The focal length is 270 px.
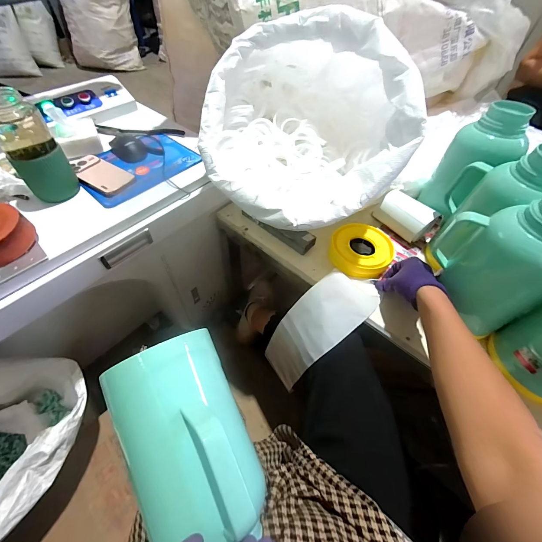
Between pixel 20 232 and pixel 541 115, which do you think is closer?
pixel 20 232

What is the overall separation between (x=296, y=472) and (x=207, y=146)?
0.55 metres

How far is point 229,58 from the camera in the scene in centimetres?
45.5

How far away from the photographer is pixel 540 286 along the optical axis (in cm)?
40.6

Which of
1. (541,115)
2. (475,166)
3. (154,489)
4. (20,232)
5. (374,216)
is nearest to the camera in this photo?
(154,489)

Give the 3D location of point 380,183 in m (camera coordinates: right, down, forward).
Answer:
(0.165, -0.135, 0.413)

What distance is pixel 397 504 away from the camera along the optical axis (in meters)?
0.41

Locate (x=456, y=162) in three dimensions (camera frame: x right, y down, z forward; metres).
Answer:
(0.383, -0.228, 0.569)

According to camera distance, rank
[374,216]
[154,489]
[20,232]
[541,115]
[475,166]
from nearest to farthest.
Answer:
[154,489] < [20,232] < [475,166] < [374,216] < [541,115]

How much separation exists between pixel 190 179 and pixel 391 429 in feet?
1.98

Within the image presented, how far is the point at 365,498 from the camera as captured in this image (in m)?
0.39

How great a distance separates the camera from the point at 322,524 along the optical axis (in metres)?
0.35

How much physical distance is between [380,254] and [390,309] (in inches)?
4.69

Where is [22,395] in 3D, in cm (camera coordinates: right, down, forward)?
(-70.9, 35.3, 74.1)

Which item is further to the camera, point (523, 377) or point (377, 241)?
point (377, 241)

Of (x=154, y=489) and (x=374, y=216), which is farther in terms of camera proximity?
(x=374, y=216)

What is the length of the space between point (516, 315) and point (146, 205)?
2.255 feet

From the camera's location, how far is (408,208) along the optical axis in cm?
62.3

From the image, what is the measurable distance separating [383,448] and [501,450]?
0.17 metres

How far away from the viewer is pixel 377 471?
43.5 centimetres

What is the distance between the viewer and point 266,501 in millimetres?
400

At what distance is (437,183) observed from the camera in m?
0.62

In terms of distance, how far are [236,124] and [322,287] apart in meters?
0.38
